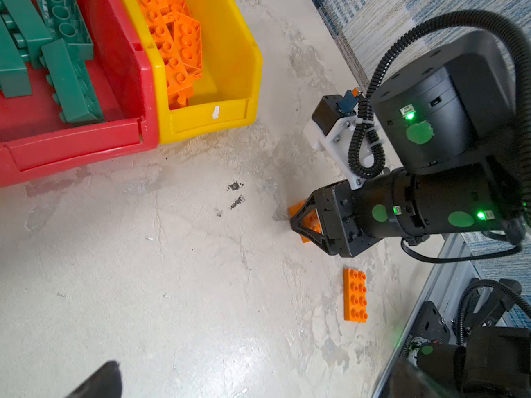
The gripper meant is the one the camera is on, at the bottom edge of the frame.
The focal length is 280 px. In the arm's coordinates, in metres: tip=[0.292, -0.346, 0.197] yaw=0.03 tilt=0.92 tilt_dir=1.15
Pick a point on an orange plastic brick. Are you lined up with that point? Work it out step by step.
Orange plastic brick: pixel (354, 278)
Going straight down, the gripper lands at: (151, 338)
Offset right in the image ≈ 0.258 m
Offset up in the image ≈ 0.060 m
Image right, in the arm's axes = (cos(yaw), sin(yaw)) = (cos(0.03), sin(0.03)) = (1.000, 0.030)
Image up, in the arm's axes = (-sin(yaw), cos(yaw)) = (-0.030, 1.000)
Move = offset right × image right + offset up × image up = 0.258 × (1.000, 0.030) + 0.060 × (-0.030, 1.000) = (0.256, 0.068) m
New position = tip + move = (0.292, -0.346) + (0.256, 0.068) = (0.548, -0.278) m
Length of the move = √(0.256² + 0.068²) = 0.265 m
Lined up (within 0.02 m)? 0.265 ≥ 0.02, so no
